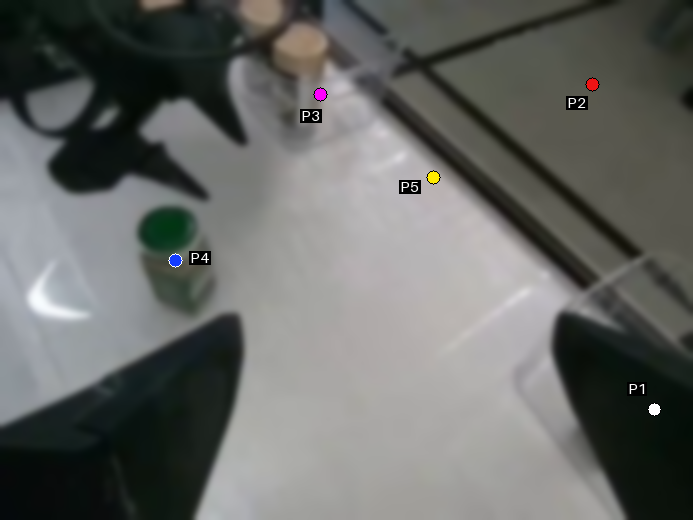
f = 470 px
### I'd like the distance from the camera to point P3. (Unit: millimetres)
Roughly 543 millimetres from the viewpoint.

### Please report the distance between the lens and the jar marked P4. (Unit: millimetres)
I'd estimate 381 millimetres.

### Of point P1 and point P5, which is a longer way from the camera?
Point P5 is farther.

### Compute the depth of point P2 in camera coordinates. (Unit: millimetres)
I'd estimate 2356 millimetres.

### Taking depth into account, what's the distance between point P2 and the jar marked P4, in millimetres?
Around 2586 millimetres.

